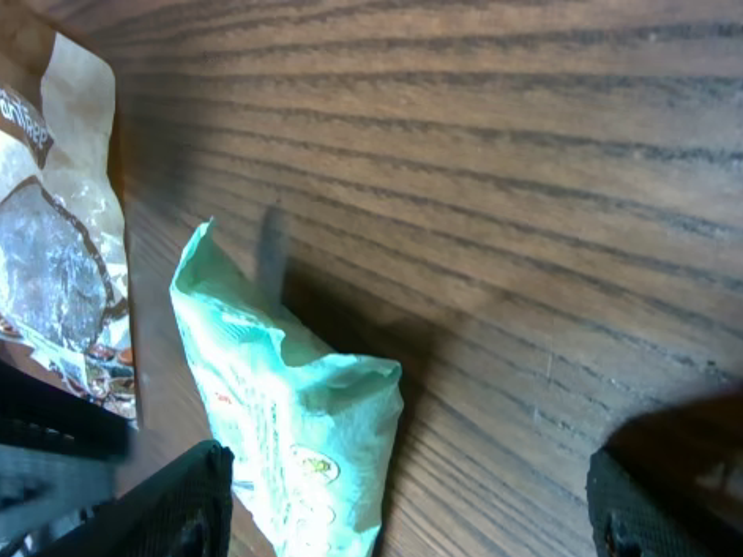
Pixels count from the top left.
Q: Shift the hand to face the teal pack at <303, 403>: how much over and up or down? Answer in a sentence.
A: Relative to where the gripper currently aims, the teal pack at <303, 403> lies 26 millimeters left and 2 millimeters up.
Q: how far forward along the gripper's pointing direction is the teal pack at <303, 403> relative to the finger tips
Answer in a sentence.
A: Along the tool axis, the teal pack at <303, 403> sits beyond the tool tip by 17 millimeters.
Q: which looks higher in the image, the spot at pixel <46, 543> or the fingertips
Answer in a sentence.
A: In the image, the fingertips appear higher than the spot at pixel <46, 543>.
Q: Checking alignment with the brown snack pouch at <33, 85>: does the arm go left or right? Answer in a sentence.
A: In the photo, the brown snack pouch at <33, 85> is found to the left of the gripper.
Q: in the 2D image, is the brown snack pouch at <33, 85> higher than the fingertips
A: Yes.
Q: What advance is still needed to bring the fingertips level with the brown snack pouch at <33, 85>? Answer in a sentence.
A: Measured along the approach axis, the fingertips are short of the brown snack pouch at <33, 85> by 165 millimeters.
